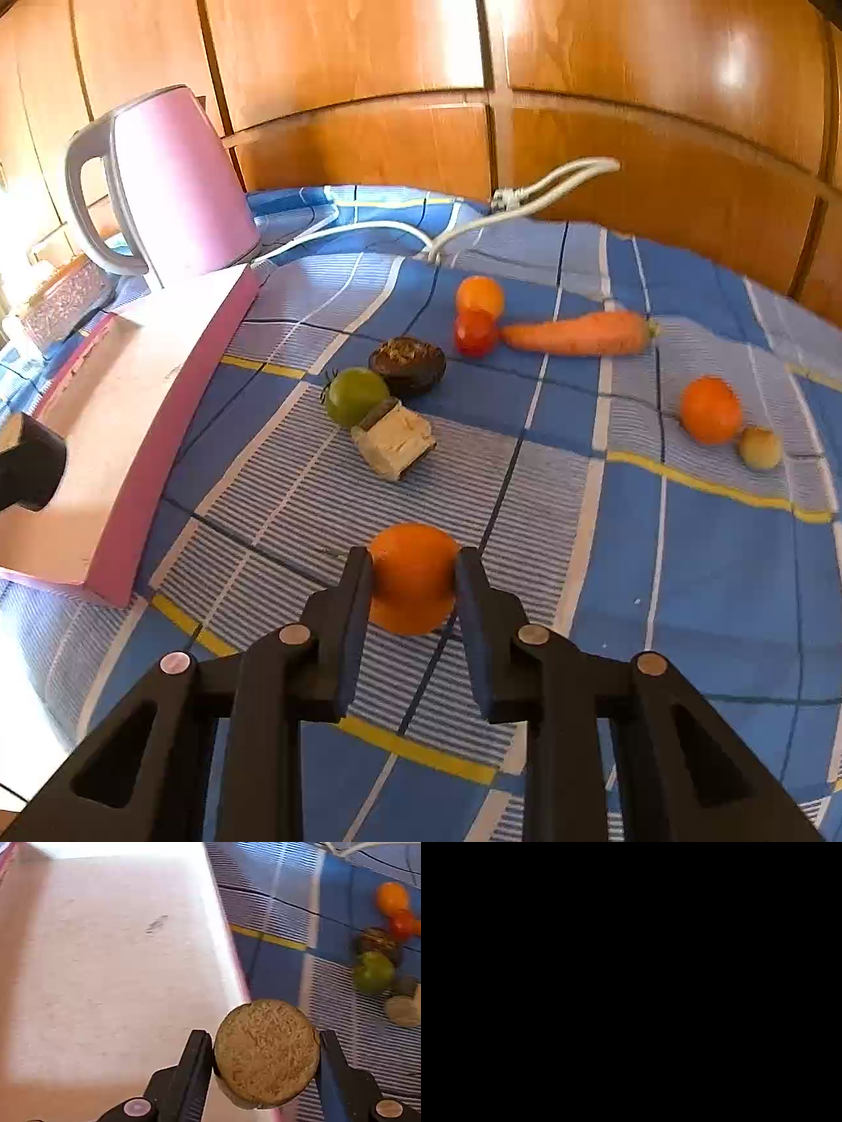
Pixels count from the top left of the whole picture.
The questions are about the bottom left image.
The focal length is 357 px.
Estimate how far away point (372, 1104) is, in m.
0.080
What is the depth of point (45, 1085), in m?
0.158
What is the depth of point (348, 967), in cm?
27.9
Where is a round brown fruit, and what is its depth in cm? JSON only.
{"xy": [265, 1053], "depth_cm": 10.7}
